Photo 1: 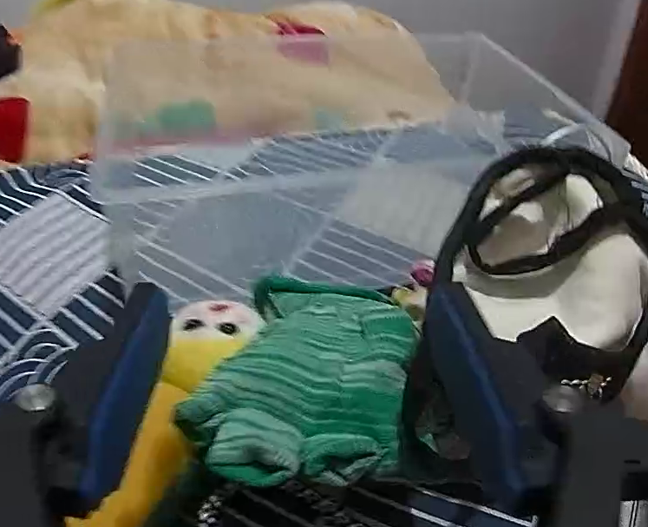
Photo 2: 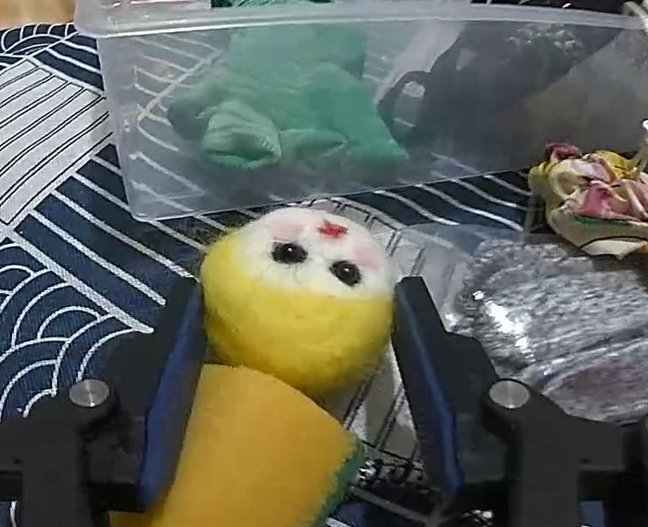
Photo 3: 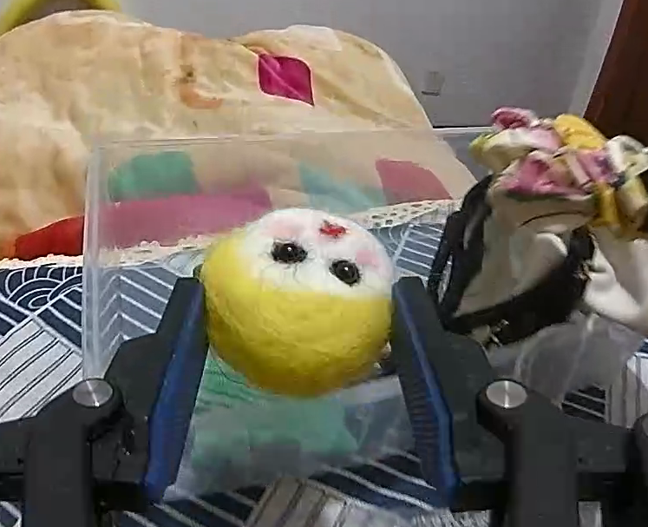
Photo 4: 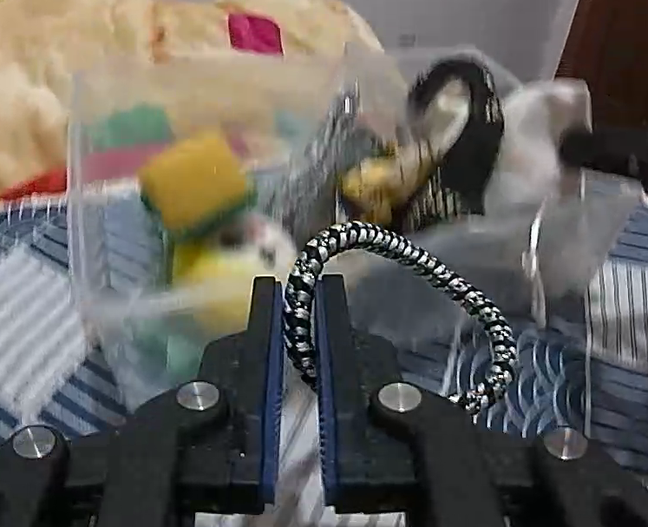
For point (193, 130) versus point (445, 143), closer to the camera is point (445, 143).
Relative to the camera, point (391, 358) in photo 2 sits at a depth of 14.8cm.
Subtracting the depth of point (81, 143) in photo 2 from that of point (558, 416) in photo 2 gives -10.0cm.
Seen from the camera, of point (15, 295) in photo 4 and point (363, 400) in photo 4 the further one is point (15, 295) in photo 4.
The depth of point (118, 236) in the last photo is 27.0cm.
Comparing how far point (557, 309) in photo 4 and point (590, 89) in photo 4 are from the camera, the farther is point (590, 89) in photo 4.
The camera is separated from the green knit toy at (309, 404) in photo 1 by 14.8cm.
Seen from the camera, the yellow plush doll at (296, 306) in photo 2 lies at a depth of 11.3cm.
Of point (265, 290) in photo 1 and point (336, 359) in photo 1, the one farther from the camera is point (265, 290) in photo 1.
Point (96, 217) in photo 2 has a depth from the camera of 15.9cm.
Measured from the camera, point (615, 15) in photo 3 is 193.5cm away.
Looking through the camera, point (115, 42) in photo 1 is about 66.2cm away.
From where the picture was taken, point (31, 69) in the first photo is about 59.7cm away.
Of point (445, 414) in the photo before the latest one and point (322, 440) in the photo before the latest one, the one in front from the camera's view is point (445, 414) in the photo before the latest one.
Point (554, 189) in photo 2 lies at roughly 16.4cm from the camera.
